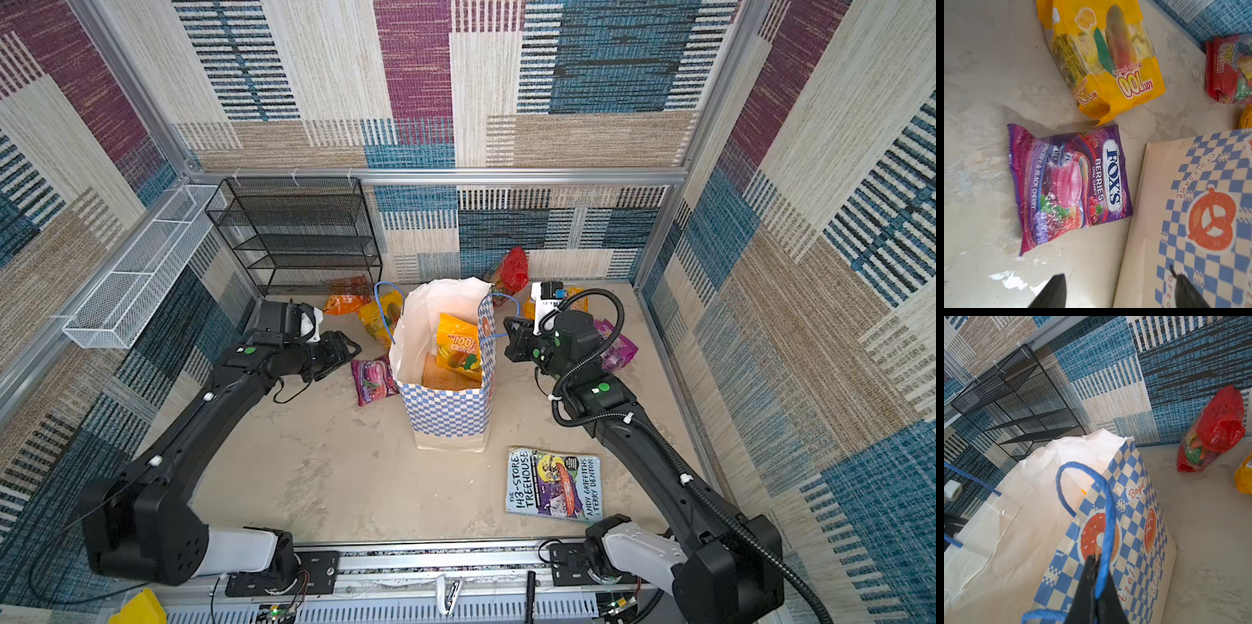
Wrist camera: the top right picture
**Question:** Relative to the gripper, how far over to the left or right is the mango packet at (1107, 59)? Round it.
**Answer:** left: 1 centimetre

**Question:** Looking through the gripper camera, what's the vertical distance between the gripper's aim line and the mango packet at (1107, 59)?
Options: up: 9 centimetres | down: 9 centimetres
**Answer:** up: 9 centimetres

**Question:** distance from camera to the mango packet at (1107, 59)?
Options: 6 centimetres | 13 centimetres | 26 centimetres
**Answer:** 26 centimetres

